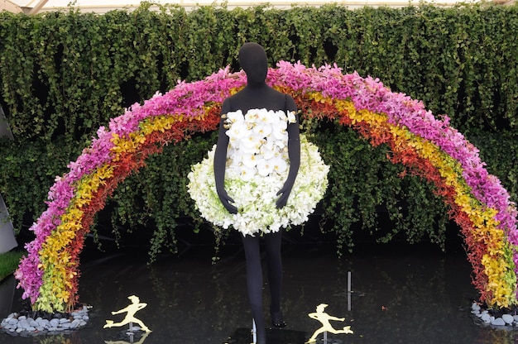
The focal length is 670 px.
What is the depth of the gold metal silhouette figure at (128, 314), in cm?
470.3
